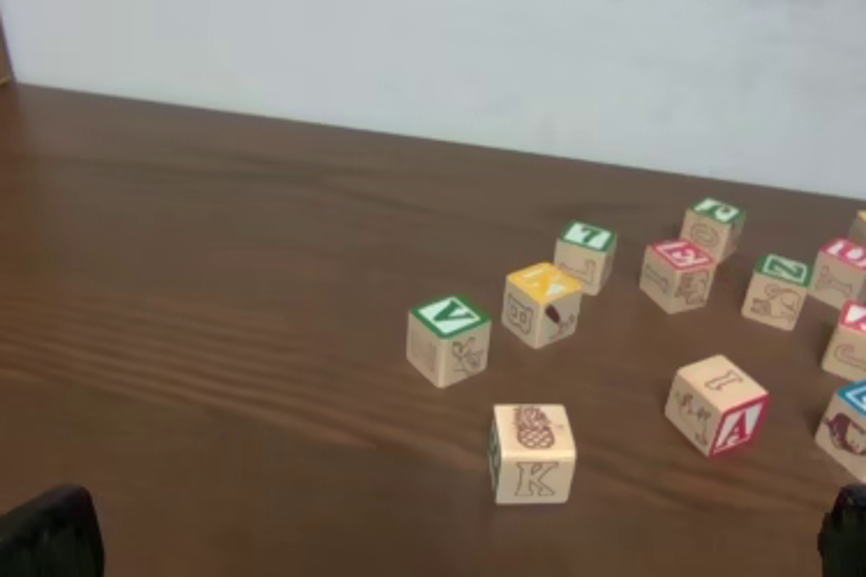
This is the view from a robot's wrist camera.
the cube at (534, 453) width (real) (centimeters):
3.4
